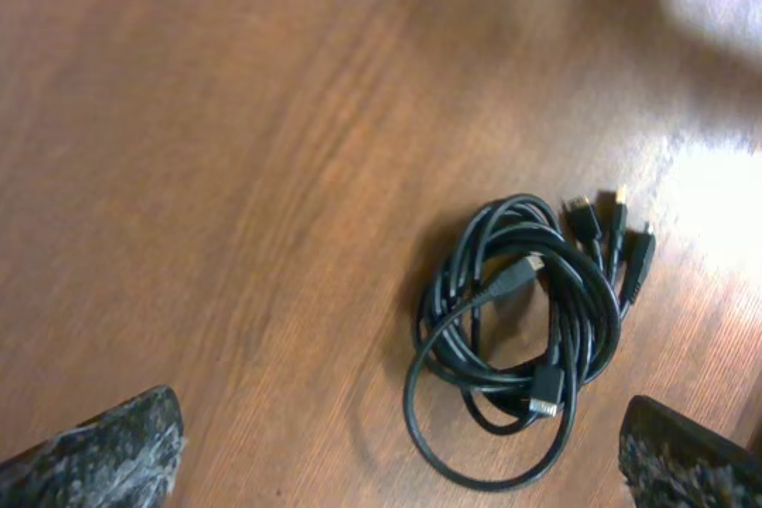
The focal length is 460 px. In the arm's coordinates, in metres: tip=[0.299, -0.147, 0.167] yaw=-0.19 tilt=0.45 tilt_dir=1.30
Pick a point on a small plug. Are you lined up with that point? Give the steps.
Small plug: at (645, 242)
Spot straight below the gripper: (396, 309)
Error right in the picture ≈ 0.145 m
Error up in the picture ≈ 0.043 m
Picture right, in the arm's axes = (cos(yaw), sin(yaw)) = (cos(-0.19), sin(-0.19)) = (0.982, -0.189)
Picture up, in the arm's axes = (-sin(yaw), cos(yaw)) = (0.189, 0.982)
Move = error right × picture right + error up × picture up = 0.145 × (0.982, -0.189) + 0.043 × (0.189, 0.982) = (0.151, 0.015) m
Target = tip + move = (0.299, -0.147) + (0.151, 0.015) = (0.450, -0.132) m
Distance to move = √(0.151² + 0.015²) = 0.152 m
Lined up (within 0.02 m)? 0.152 ≥ 0.02, so no
